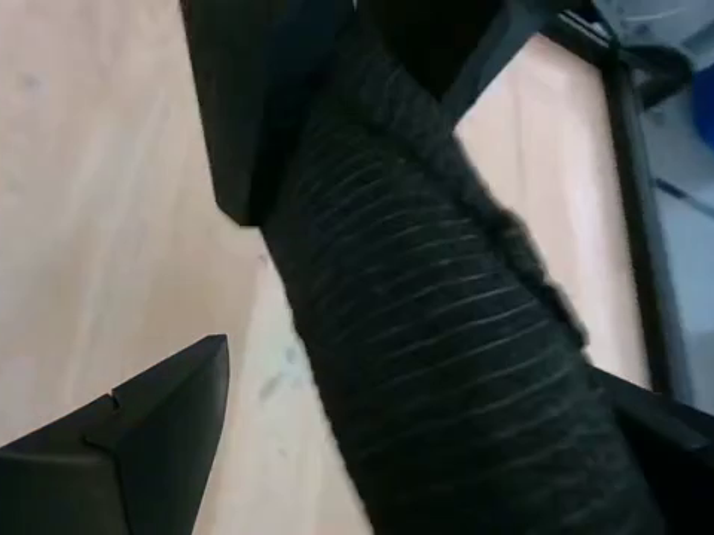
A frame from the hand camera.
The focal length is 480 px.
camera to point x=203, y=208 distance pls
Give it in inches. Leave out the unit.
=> 9.1
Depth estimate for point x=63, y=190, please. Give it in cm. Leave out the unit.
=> 19.9
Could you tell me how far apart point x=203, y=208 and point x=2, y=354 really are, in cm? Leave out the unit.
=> 10.5
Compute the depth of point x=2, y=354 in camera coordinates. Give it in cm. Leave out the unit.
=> 16.8
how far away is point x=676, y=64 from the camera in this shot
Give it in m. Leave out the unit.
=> 0.483
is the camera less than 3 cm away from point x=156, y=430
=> Nope
